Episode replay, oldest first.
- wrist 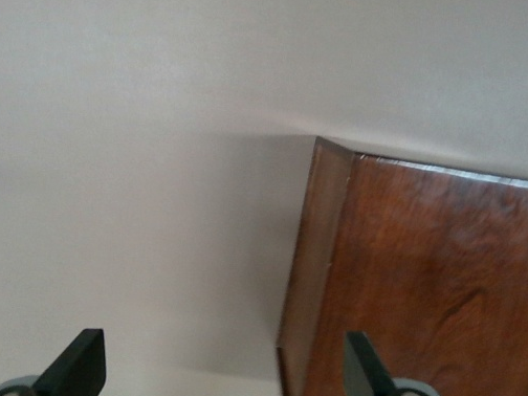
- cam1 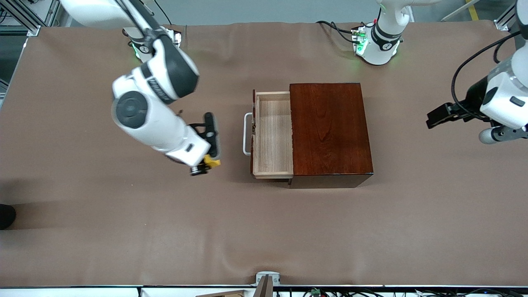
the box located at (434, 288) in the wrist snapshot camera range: 0.418 meters
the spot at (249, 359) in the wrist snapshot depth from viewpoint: 0.667 meters
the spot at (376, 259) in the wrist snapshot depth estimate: 0.409 meters
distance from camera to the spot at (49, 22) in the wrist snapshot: 0.550 meters
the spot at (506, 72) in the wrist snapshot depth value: 0.587 meters
